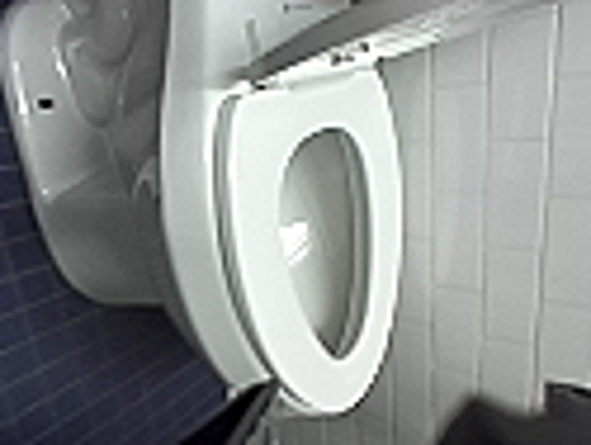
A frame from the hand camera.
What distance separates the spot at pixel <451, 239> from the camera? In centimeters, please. Its depth is about 63.3 cm.
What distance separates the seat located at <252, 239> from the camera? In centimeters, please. Its depth is about 37.5 cm.
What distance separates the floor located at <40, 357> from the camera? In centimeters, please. Its depth is about 67.3 cm.
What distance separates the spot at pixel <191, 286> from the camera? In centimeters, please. Its depth is about 39.3 cm.
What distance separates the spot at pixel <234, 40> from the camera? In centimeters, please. Its depth is about 36.8 cm.
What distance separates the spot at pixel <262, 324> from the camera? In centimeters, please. Its depth is about 39.0 cm.
